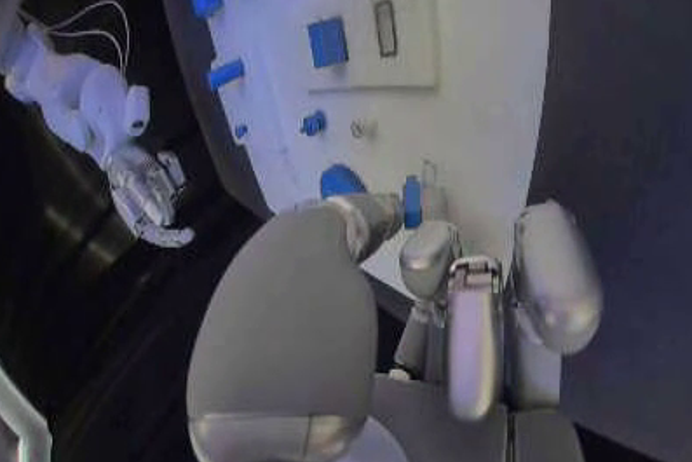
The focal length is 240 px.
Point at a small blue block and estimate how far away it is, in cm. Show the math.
Pixel: (326, 39)
Edges: (324, 19), (331, 64)
Size in pixels = √((331 - 324)² + (64 - 19)²) = 46 px
Real size ≈ 2.3 cm
Depth = focal length · real size / size in pixels = 240 · 2.3 / 46 = 12.0 cm
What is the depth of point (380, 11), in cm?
10.2
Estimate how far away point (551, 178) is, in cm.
11.0
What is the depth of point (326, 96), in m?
0.171
